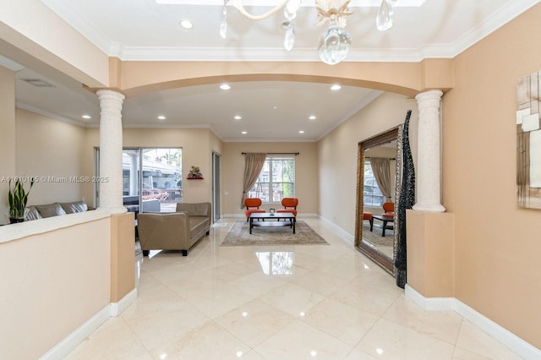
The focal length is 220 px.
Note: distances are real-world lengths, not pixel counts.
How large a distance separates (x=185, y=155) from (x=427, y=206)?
5.30 metres

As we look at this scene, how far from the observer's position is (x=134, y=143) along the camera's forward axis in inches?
229

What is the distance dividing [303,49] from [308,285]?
2.78 meters

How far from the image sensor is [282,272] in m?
3.28

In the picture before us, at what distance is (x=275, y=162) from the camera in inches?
326

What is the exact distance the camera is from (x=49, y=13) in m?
1.68

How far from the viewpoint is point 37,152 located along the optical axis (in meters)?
4.66

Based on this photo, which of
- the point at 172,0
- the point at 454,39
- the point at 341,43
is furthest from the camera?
the point at 454,39

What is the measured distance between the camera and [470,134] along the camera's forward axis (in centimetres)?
212

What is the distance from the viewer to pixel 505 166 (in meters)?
1.82

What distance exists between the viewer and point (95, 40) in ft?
6.93

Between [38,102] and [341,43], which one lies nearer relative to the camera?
[341,43]

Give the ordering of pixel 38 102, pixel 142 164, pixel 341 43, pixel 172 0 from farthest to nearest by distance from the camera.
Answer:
pixel 142 164 → pixel 38 102 → pixel 172 0 → pixel 341 43

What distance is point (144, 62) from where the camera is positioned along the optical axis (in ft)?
7.88

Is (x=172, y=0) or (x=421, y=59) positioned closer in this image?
(x=172, y=0)

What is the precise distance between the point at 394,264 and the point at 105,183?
3492 mm

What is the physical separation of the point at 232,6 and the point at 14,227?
7.25ft

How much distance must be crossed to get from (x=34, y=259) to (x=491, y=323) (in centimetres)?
363

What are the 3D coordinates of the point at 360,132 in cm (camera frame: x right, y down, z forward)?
(179, -95, 445)

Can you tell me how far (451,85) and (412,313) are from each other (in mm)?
2377

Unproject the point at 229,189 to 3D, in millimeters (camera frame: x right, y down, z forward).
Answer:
(-1471, 349, 8039)

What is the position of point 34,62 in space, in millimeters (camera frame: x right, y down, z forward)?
(-2822, -1398, 2676)

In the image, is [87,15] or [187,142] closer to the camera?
[87,15]
